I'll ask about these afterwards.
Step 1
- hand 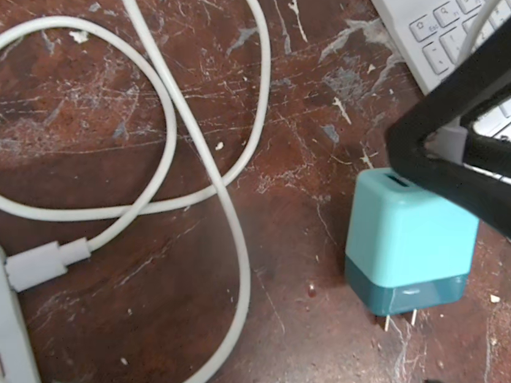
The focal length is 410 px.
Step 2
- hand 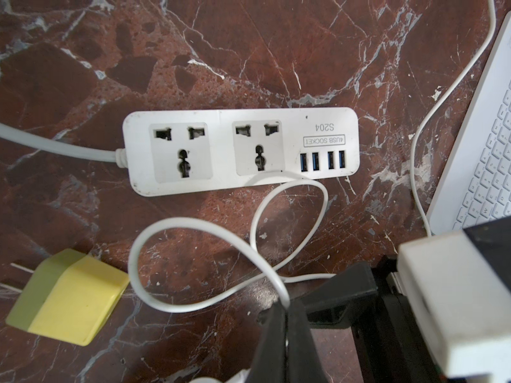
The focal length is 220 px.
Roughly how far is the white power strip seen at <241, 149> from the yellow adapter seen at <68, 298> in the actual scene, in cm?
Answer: Measured in 3D, the distance from the white power strip seen at <241, 149> to the yellow adapter seen at <68, 298> is 13.6 cm.
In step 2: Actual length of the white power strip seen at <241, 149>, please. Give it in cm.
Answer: Judging from the image, the white power strip seen at <241, 149> is about 15.7 cm long.
